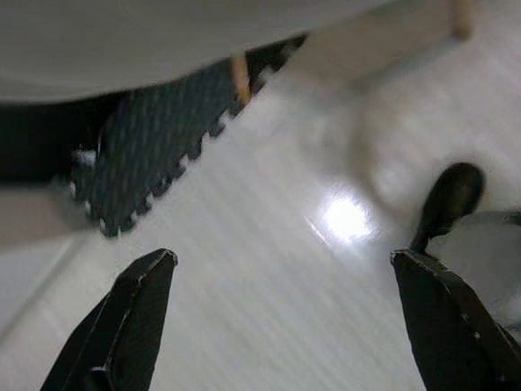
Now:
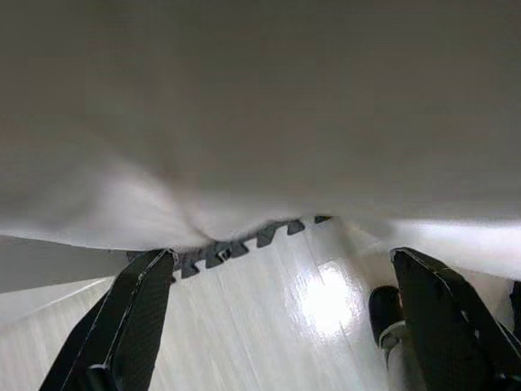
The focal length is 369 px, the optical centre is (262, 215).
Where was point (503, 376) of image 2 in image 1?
on the gripper
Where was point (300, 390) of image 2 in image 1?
[267, 266]
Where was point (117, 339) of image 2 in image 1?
on the gripper
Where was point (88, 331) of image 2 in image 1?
on the gripper
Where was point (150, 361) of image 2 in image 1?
on the gripper
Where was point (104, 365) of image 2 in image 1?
on the gripper
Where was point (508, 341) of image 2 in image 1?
on the gripper
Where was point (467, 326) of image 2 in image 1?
on the gripper
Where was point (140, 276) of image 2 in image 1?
on the gripper
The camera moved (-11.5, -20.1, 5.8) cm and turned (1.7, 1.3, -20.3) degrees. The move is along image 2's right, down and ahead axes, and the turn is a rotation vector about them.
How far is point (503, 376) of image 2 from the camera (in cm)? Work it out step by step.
Same point in image 1: it moves with the camera, so can't triangulate
Estimated depth ≈ 6.5 cm
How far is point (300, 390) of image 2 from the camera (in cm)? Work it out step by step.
Same point in image 1: (267, 266)
Lens distortion: small
Corrected for the turn = (267, 266) rotated by (-1.7, -1.3, 20.3) degrees = (239, 274)
Disparity in y = 274 − 390 = -116 px
Pixels from centre = 274 − 215 = 59 px
Depth = (focal length × move down − pixels from centre × move ahead) / disparity = (369 × (-20.1) − 59 × 5.8) / (-116) = (-7416.9 − 342.2) / (-116) = -7759.1 / (-116) = 66.9 cm
